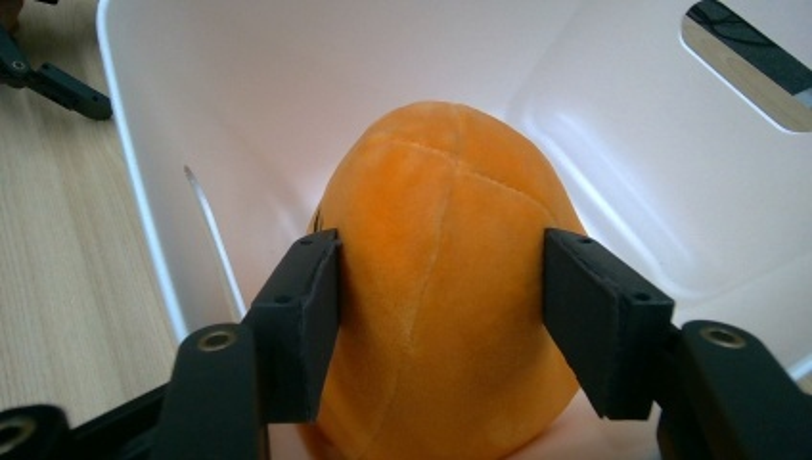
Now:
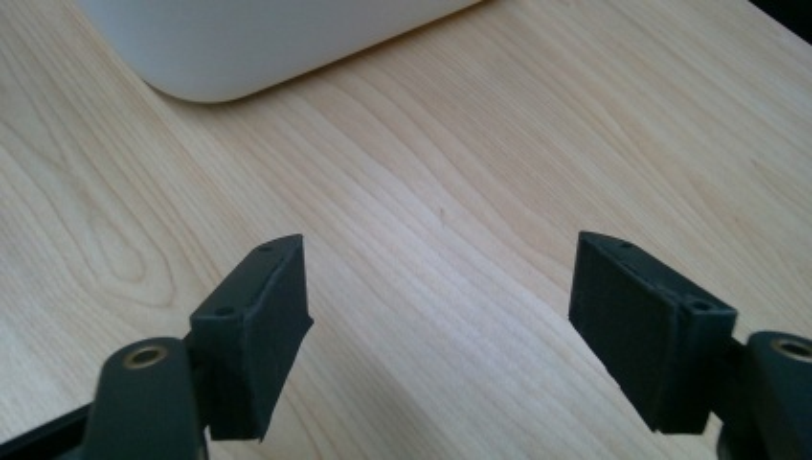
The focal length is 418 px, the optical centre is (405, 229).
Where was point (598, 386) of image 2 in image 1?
out of view
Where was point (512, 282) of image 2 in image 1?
out of view
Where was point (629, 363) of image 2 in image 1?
on the gripper
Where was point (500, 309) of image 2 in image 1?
out of view
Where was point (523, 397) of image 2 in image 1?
out of view
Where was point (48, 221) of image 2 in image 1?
out of view
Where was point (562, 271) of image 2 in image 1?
out of view
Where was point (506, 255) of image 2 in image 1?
out of view
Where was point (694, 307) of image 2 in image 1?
on the gripper
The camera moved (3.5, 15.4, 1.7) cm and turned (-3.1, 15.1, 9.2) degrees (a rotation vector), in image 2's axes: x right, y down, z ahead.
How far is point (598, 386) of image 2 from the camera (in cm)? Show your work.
Match in image 1: out of view, so can't triangulate
Depth by eye ≈ 16.5 cm
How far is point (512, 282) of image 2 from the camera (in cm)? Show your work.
Match in image 1: out of view, so can't triangulate
Depth by eye ≈ 17.6 cm
